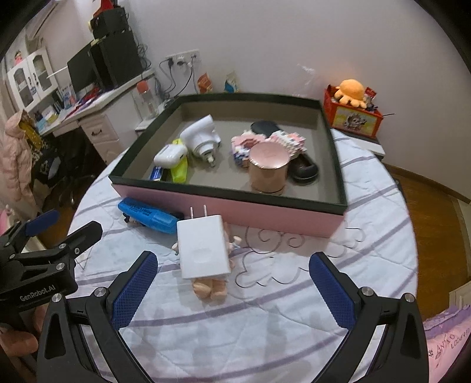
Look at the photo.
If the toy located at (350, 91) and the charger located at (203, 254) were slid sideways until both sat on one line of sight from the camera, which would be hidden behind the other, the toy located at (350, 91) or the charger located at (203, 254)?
the toy
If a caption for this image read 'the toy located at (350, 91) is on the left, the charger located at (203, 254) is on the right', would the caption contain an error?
yes
